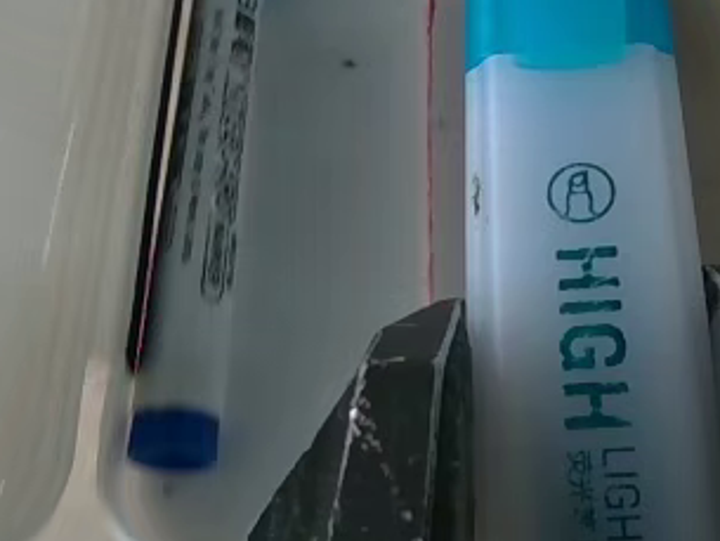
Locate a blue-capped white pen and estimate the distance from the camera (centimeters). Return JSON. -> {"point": [194, 199], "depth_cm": 16.2}
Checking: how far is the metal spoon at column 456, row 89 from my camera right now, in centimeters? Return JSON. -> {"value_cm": null}
